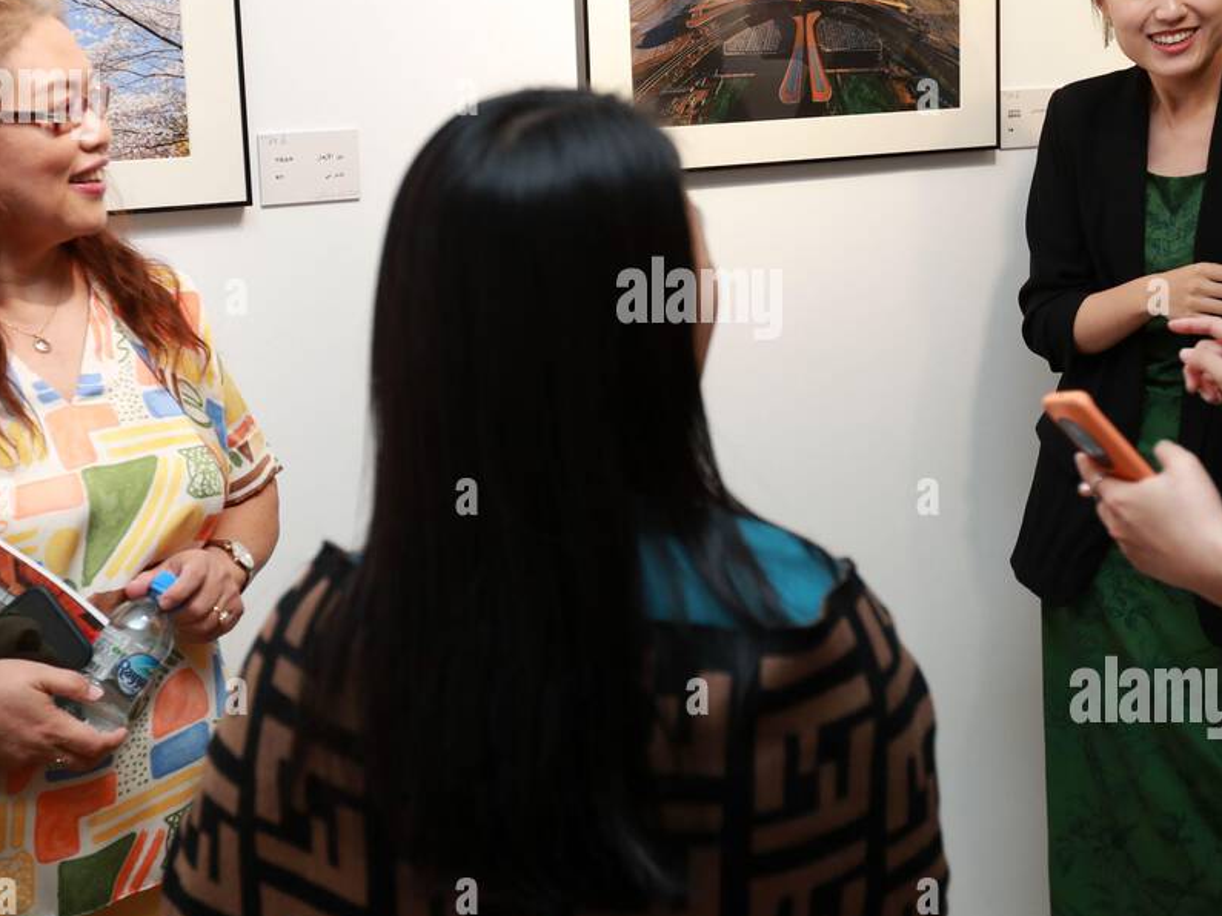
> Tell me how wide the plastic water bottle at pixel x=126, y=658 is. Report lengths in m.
roughly 0.059 metres
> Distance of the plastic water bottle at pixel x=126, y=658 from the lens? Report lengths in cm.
I'd estimate 180.5 centimetres.
